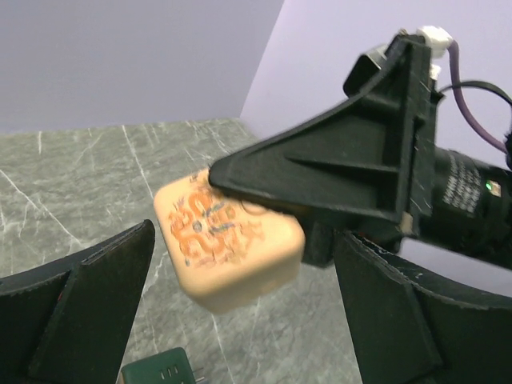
- Should the jaws be shifted right to match up with the dark green cube adapter?
= No.
- How far to the left or right of where the gripper is pointing is the tan cube plug (m)? Just the number. Use signs: + is right.
= -0.002
- the depth at the tan cube plug (m)? Just the number.
= 0.129
